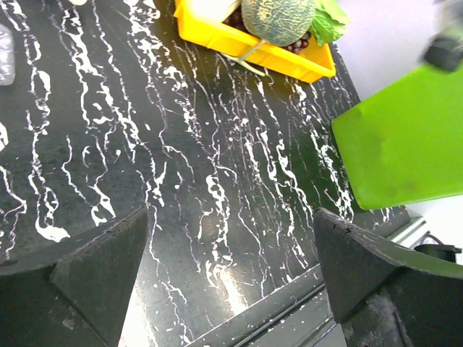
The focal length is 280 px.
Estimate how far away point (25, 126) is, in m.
0.32
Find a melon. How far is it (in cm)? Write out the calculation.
Pixel: (278, 22)
Opposite edges: (244, 23), (311, 23)
Size in pixels = 311 - 244 = 67 px
Actual size: about 10.9 cm
Depth = focal length * actual size / size in pixels = 280 * 10.9 / 67 = 45.6 cm
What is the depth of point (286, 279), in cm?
45.9
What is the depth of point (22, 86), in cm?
32.8
